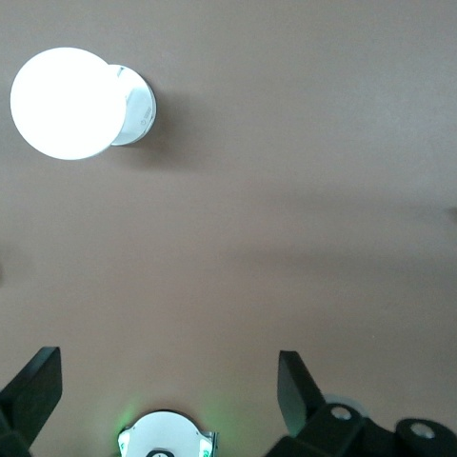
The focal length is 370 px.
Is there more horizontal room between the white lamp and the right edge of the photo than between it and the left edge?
Yes.
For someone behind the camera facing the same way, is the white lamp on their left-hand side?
Yes.
